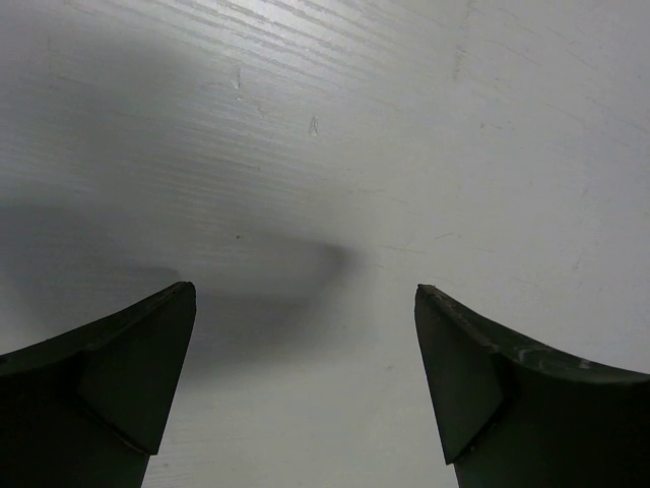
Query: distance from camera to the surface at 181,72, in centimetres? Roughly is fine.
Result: approximately 12 centimetres
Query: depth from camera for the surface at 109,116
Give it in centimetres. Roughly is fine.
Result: approximately 12 centimetres
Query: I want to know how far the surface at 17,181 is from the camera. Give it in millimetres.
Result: approximately 122 millimetres
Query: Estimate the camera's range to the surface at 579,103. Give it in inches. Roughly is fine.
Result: approximately 7 inches
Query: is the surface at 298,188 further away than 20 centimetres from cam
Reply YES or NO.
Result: NO
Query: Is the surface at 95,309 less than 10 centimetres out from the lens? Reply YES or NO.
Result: NO
